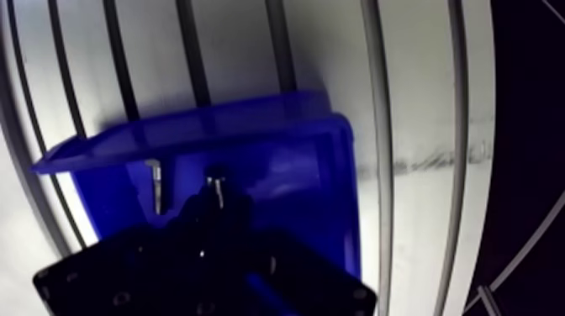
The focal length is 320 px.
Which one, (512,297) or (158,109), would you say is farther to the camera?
(512,297)

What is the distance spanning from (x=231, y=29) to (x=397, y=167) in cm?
12.4

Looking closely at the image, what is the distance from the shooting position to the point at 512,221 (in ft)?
3.974

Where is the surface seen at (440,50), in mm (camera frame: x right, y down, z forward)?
(90, -64, 154)

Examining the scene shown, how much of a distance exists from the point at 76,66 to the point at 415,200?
241 mm

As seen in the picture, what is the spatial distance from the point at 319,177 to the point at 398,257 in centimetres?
8.6

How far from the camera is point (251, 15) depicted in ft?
0.522

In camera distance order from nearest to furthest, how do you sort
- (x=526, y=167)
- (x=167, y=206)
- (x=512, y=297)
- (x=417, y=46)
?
(x=417, y=46) < (x=167, y=206) < (x=526, y=167) < (x=512, y=297)

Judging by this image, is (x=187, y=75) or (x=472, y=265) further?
(x=472, y=265)

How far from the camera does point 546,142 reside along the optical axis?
1.038 meters

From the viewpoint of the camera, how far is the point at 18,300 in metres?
0.291

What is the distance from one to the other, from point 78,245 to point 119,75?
0.541 feet

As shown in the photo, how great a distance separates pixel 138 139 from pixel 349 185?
9.3 centimetres

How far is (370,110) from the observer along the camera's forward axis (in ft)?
0.569

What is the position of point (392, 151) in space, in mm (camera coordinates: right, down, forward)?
(66, -9, 182)

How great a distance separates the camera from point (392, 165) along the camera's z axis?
186 millimetres

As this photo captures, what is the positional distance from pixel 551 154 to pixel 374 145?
1449 mm

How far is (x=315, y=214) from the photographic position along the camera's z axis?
196 mm

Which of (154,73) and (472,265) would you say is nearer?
(154,73)

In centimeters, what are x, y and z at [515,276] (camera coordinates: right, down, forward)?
(122.8, 56.8, 126.8)

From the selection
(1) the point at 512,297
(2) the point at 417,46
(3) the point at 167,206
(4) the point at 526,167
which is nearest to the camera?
(2) the point at 417,46

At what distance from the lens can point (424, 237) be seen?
0.201 metres

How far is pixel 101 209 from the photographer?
187mm
